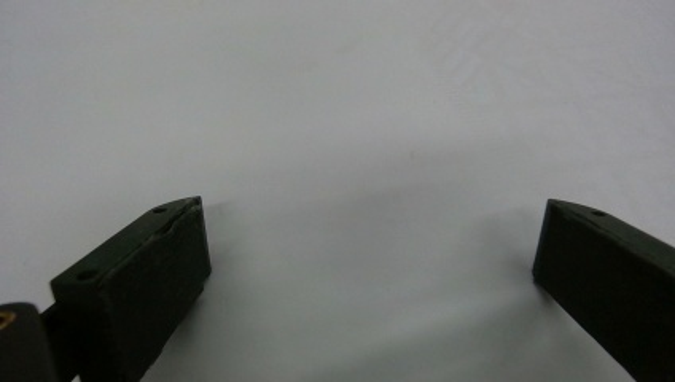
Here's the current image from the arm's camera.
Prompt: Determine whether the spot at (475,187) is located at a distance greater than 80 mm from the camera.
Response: Yes.

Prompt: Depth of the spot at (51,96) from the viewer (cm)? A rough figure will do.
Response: 14 cm.

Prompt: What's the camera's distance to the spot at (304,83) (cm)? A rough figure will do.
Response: 14 cm.

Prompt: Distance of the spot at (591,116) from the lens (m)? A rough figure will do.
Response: 0.13 m.

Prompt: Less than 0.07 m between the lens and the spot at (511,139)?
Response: No.

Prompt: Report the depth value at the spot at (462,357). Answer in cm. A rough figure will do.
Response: 9 cm.

